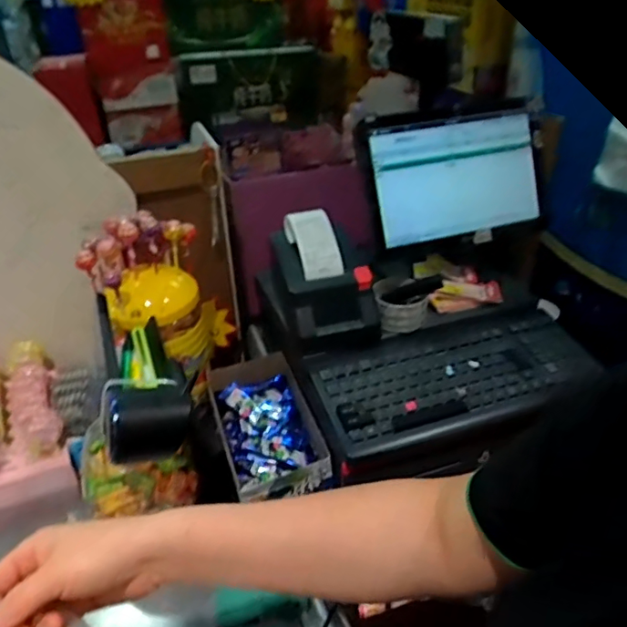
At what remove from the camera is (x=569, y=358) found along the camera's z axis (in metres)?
0.762

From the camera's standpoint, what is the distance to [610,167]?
2.590ft

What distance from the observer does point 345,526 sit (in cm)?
39.7

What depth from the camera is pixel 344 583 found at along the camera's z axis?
390 mm

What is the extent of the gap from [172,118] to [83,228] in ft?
5.567

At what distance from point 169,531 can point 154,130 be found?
7.198 ft

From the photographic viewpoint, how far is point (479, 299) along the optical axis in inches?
32.96

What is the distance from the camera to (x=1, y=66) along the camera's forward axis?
663 millimetres

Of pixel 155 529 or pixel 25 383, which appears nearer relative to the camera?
pixel 155 529

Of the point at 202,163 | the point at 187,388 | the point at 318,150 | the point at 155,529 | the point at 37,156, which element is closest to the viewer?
the point at 155,529

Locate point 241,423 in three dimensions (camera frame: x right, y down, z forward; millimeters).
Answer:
(-105, 160, 799)

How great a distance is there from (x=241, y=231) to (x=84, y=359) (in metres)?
0.371

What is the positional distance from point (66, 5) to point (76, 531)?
223.8cm

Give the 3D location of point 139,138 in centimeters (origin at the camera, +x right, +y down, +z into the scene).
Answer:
(-72.8, -73.1, 230.0)

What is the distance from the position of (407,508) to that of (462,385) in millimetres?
342

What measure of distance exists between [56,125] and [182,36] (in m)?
1.765

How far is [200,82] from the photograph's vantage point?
2.247 meters

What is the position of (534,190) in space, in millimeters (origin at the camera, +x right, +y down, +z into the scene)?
(351, -194, 870)

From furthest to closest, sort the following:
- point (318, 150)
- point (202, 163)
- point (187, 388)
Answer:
point (318, 150), point (202, 163), point (187, 388)

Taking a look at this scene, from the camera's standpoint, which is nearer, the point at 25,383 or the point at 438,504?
the point at 438,504

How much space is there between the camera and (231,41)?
2.632m

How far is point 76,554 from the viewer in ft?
1.185

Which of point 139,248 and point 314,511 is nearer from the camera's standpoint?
point 314,511
